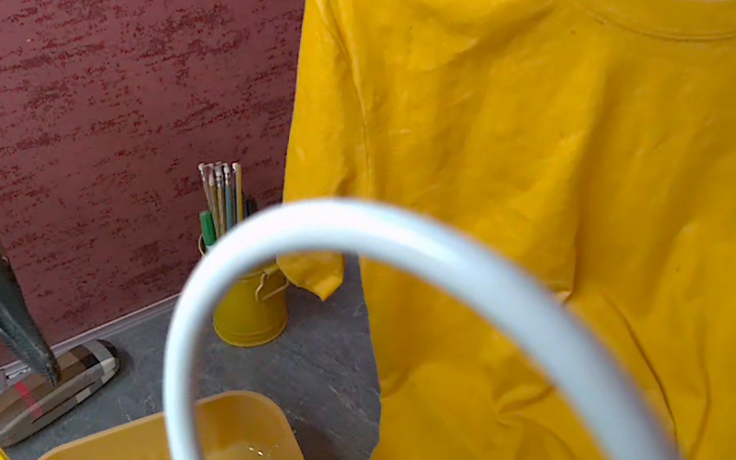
farther from camera (the spot at (248, 133) vs the spot at (578, 70)): The spot at (248, 133)
the spot at (147, 275) z distance from camera: 0.767m
the spot at (57, 275) camera distance: 0.683m
